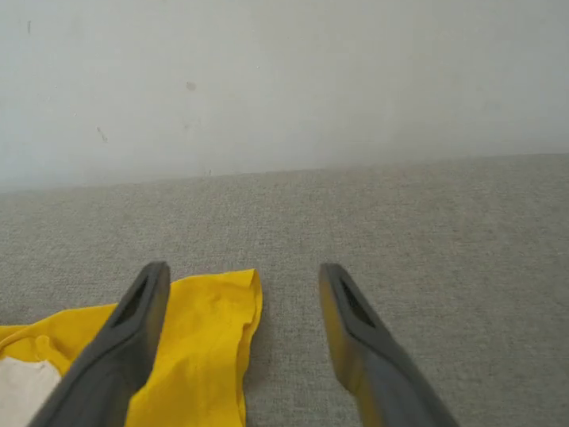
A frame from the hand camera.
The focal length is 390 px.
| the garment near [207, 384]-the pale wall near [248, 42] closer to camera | the garment |
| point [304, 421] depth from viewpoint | 16.9 centimeters |
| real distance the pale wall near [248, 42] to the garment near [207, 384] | 31.6 centimeters |
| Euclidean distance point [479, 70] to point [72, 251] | 38.9 centimeters |
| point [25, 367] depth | 18.3 centimeters |
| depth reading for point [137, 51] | 38.3 centimeters |
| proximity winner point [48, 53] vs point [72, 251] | point [72, 251] |
